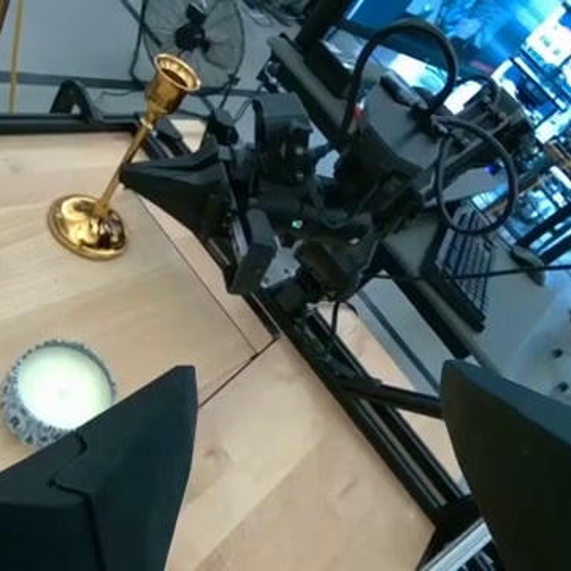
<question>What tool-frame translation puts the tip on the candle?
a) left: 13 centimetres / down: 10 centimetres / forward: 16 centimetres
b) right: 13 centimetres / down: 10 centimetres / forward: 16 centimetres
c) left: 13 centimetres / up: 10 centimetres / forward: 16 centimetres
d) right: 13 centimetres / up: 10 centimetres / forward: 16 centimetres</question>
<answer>a) left: 13 centimetres / down: 10 centimetres / forward: 16 centimetres</answer>
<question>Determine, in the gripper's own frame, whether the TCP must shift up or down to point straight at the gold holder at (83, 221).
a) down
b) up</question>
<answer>a) down</answer>
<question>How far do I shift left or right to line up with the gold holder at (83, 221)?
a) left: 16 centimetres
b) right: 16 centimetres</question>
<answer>a) left: 16 centimetres</answer>
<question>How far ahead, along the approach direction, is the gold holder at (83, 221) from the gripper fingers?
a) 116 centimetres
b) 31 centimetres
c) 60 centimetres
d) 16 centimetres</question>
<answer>b) 31 centimetres</answer>
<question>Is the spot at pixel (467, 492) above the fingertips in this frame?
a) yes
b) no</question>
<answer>b) no</answer>
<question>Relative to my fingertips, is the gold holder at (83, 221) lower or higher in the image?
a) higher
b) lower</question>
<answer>a) higher</answer>
